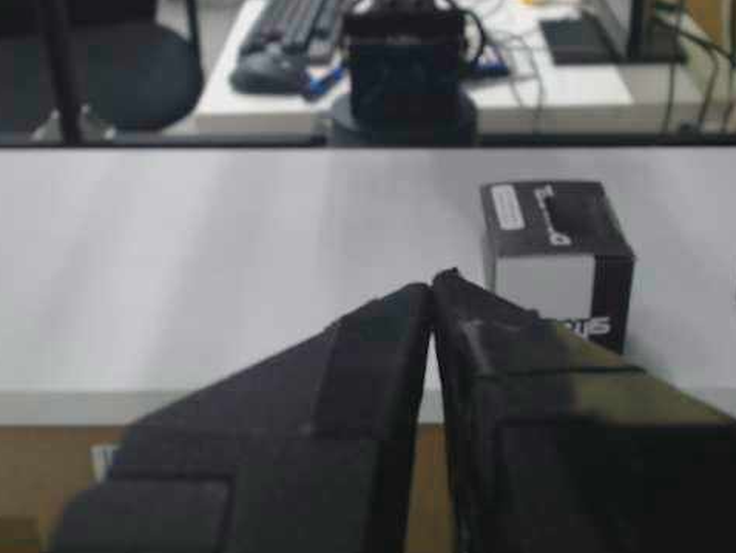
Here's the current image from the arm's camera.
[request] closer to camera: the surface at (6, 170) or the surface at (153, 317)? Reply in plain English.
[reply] Between the surface at (6, 170) and the surface at (153, 317), the one more in the foreground is the surface at (153, 317).
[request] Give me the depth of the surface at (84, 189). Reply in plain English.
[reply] The distance from the camera to the surface at (84, 189) is 51.4 centimeters.
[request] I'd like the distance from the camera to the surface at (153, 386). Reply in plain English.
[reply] The surface at (153, 386) appears at a camera distance of 36.9 centimeters.
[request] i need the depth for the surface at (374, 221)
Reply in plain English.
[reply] Measured from the camera, the surface at (374, 221) is 47.7 centimeters away.
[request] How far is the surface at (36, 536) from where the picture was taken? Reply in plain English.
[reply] The estimated depth of the surface at (36, 536) from the camera is 43.4 centimeters.
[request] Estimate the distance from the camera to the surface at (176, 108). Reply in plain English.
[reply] The distance between the camera and the surface at (176, 108) comes out to 154.5 centimeters.
